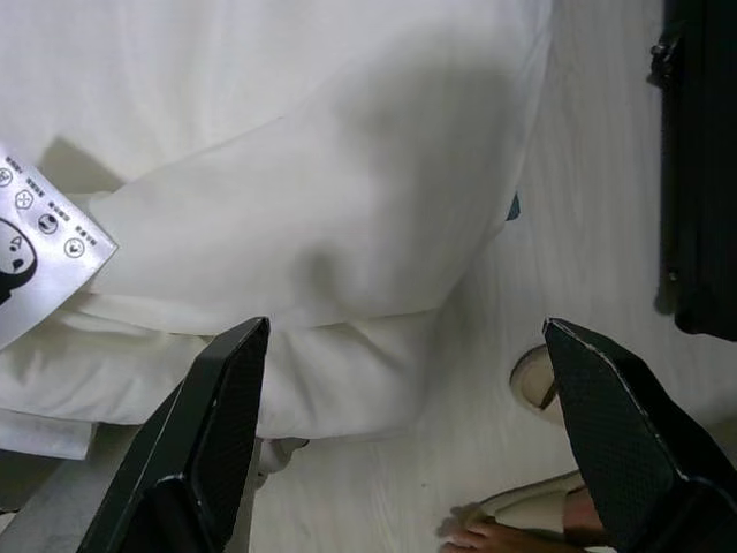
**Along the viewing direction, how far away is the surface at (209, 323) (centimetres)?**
18.2 centimetres

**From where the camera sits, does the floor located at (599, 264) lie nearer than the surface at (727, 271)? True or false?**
false

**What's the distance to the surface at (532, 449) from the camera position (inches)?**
25.6 inches

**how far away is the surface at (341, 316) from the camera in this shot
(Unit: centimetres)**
20.7 centimetres

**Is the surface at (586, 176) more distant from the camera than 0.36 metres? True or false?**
true

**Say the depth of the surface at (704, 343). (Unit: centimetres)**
65.1 centimetres

